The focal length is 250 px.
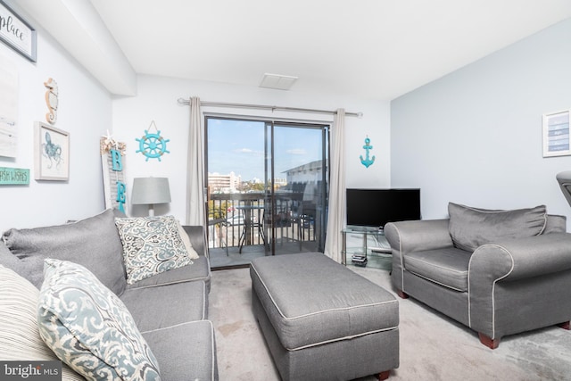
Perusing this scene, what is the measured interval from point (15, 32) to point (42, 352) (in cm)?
177

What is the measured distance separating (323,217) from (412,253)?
163cm

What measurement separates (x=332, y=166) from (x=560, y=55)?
7.76ft

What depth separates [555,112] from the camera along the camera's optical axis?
6.93 ft

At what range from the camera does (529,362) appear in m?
1.52

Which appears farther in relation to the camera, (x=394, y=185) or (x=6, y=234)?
(x=394, y=185)

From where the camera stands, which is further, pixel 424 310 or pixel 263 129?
pixel 263 129

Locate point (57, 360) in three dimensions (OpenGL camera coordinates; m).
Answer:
(-0.55, -0.41, -0.60)

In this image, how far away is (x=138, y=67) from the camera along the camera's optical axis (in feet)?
9.29

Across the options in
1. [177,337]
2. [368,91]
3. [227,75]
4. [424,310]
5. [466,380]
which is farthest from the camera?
[368,91]

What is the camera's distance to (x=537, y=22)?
2.08 m

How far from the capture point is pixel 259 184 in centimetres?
353

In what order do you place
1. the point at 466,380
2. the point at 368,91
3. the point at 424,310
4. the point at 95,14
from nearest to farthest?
1. the point at 466,380
2. the point at 95,14
3. the point at 424,310
4. the point at 368,91

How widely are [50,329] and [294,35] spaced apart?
2467 mm

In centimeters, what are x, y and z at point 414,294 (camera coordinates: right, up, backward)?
(117, -94, -227)

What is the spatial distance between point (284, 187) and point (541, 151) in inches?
107

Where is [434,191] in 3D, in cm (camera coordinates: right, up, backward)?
(194, -1, -324)

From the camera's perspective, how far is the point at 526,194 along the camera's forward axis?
2.32 meters

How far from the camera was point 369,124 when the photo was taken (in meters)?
3.92

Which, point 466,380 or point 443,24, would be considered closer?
point 466,380

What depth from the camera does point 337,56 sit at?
8.64ft

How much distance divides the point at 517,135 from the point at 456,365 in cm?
217

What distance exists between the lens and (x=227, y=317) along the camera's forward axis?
210 cm
